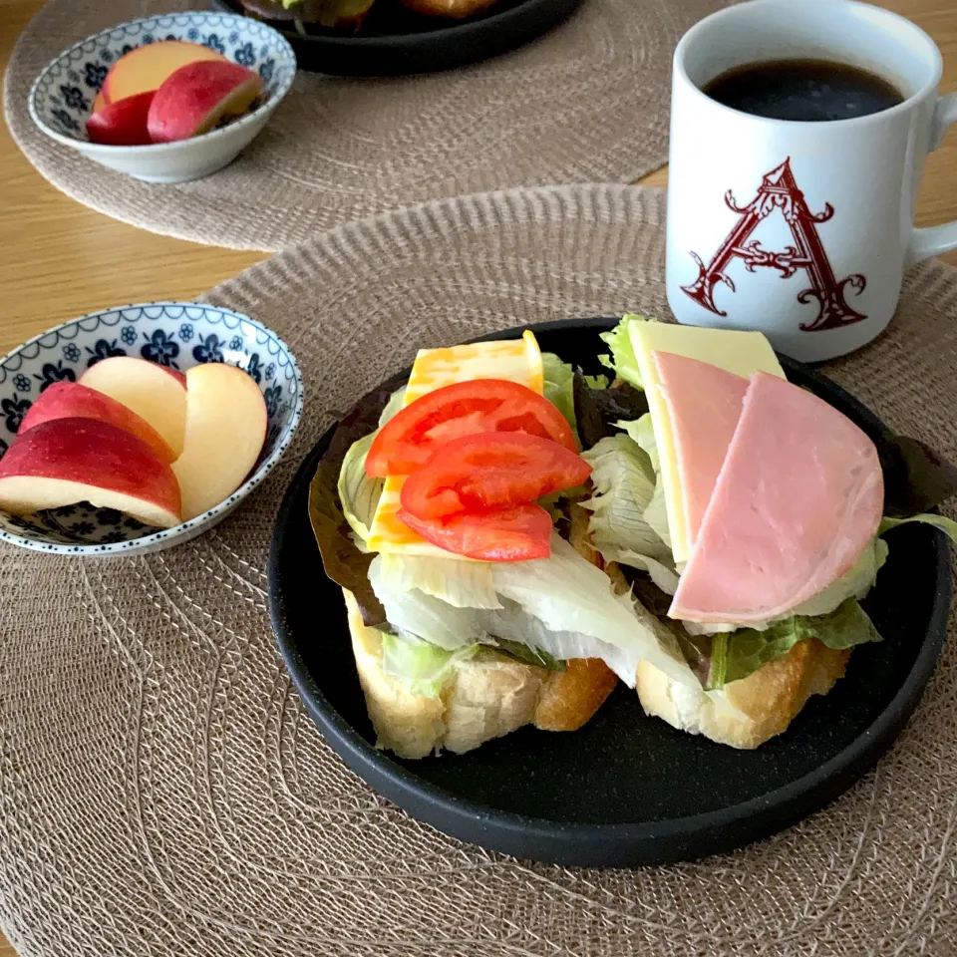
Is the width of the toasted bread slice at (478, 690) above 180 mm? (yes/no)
No
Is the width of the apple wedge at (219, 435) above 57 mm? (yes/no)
No
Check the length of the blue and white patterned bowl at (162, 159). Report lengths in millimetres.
About 120 mm
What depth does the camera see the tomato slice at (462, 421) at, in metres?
About 0.444 m
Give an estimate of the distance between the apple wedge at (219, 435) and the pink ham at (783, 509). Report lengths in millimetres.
About 202 mm
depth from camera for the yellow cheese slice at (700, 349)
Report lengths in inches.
About 17.8 in
